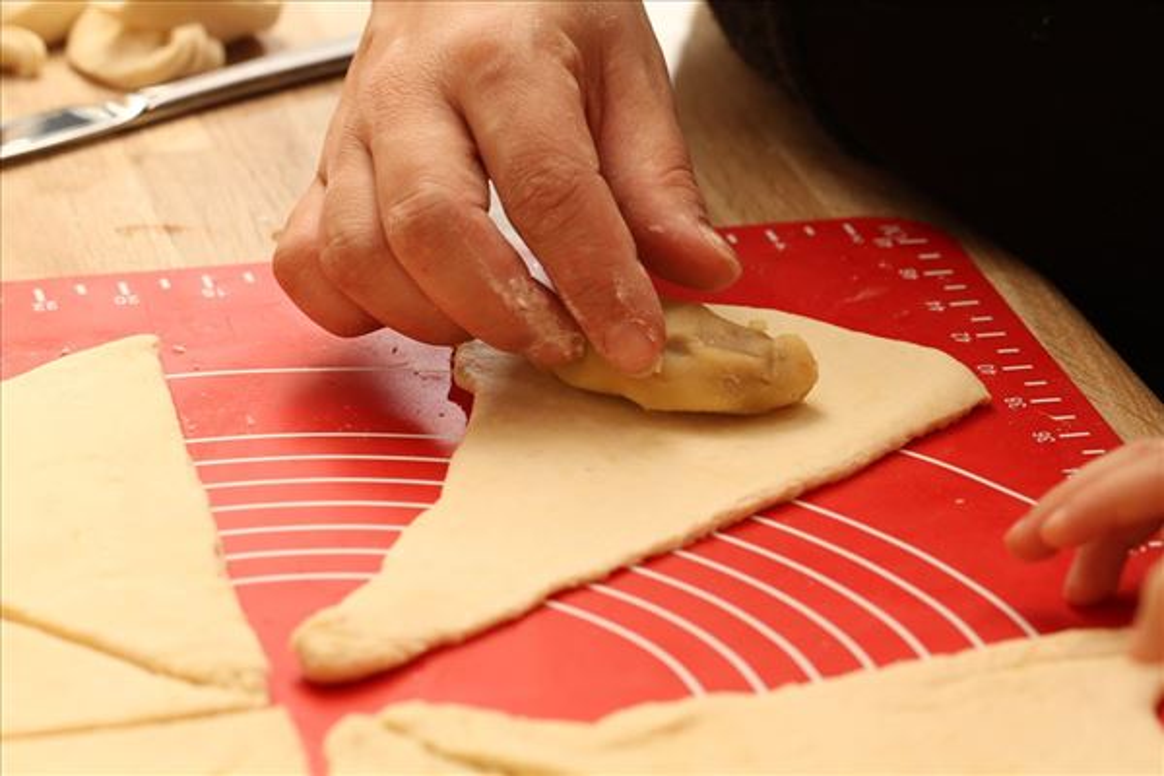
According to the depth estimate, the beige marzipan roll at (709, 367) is 61 cm from the camera.
